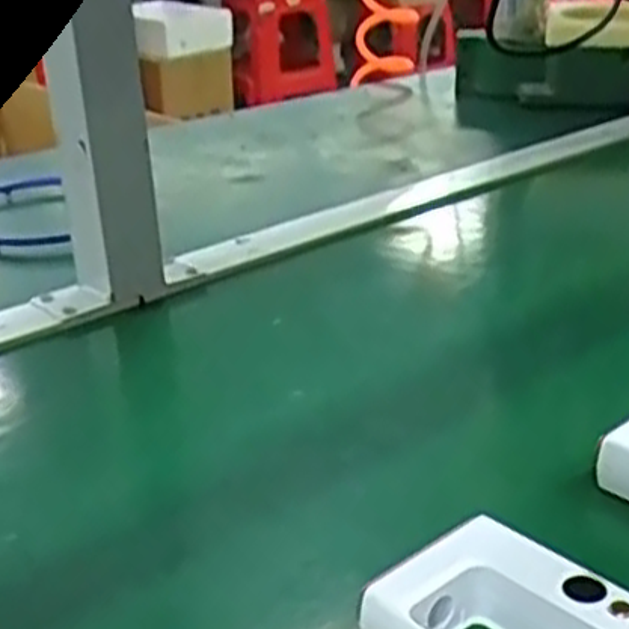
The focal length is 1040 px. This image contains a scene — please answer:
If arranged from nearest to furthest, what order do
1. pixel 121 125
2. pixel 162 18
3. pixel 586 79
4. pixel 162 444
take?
1. pixel 121 125
2. pixel 162 444
3. pixel 586 79
4. pixel 162 18

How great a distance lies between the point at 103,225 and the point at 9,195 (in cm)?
20.6

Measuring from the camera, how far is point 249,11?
2.222m

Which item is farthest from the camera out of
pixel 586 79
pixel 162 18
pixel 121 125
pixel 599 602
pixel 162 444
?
pixel 162 18

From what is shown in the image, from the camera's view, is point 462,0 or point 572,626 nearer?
point 572,626

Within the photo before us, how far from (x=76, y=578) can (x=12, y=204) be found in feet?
0.960

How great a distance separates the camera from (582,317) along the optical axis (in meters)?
1.043

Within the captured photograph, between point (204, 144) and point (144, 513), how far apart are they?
0.335 metres

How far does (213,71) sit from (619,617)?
2.029 m

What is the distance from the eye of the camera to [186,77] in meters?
2.229

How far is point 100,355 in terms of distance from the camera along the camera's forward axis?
0.590m

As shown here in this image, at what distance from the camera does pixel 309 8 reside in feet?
7.362

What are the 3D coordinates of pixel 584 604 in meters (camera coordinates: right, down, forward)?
(0.088, 0.094, 0.330)

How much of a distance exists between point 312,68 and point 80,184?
1866 millimetres

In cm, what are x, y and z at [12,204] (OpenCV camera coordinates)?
(-20.9, -7.6, 74.6)

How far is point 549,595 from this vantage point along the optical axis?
33.6 cm

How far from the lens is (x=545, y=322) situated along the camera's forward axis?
1055 millimetres

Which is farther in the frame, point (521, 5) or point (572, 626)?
point (521, 5)

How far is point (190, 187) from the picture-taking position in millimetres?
765

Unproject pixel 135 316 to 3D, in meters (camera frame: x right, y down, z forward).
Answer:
(-0.101, 0.001, 0.600)

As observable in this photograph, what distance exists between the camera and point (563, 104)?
907 millimetres

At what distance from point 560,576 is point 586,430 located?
0.761 m

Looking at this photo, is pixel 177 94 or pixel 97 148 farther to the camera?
pixel 177 94
